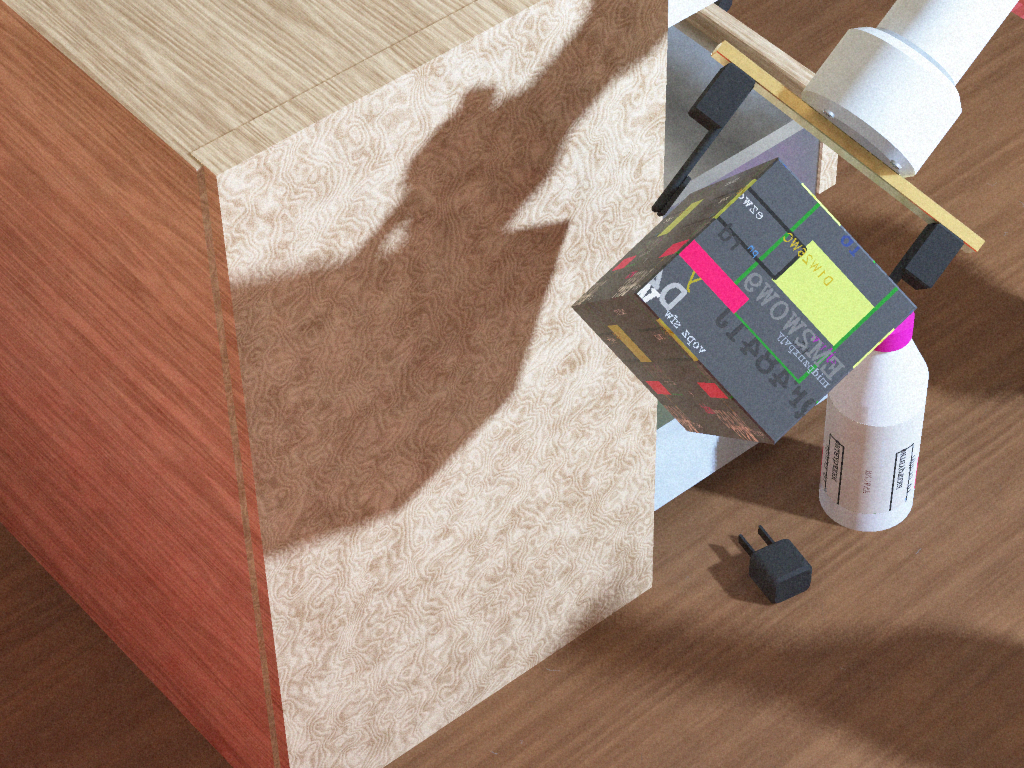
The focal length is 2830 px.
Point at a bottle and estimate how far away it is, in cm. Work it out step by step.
Location: (875, 436)
Endpoints: (826, 414), (922, 425)
Size in the image = sqrt((922 - 826)^2 + (425 - 414)^2) = 97 px
Physical size: about 5.2 cm
Depth = focal length * physical size / size in the image = 2830 * 5.2 / 97 = 151.7 cm
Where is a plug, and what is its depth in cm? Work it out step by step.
Location: (777, 568)
Endpoints: (752, 578), (793, 545)
Size in the image = sqrt((793 - 752)^2 + (578 - 545)^2) = 53 px
Physical size: about 2.9 cm
Depth = focal length * physical size / size in the image = 2830 * 2.9 / 53 = 154.8 cm
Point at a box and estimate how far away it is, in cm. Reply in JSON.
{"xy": [744, 306], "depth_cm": 104.6}
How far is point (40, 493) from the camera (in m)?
1.49
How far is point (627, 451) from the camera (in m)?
1.44
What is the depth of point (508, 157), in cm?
123.5
